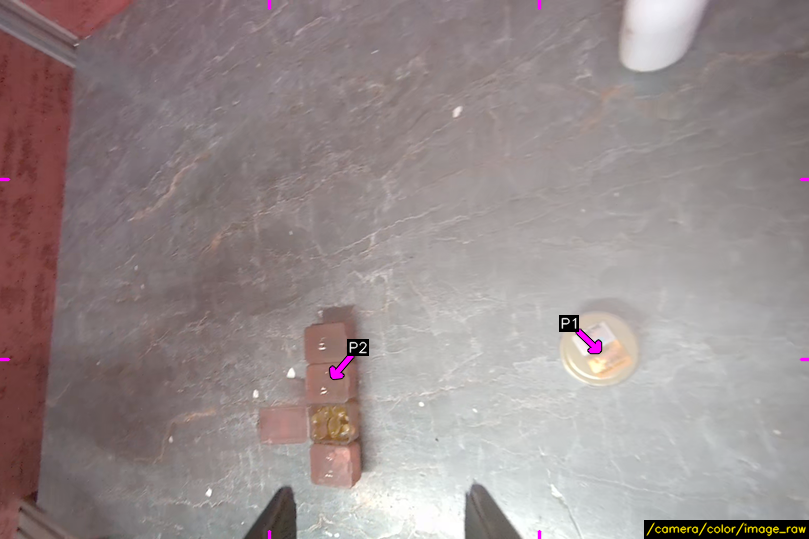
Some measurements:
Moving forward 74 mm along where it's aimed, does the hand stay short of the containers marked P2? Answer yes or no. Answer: Yes.
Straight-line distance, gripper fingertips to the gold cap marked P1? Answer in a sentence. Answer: The gold cap marked P1 is 163 mm away.
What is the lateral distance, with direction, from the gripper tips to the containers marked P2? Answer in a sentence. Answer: My estimate is 30 mm left.
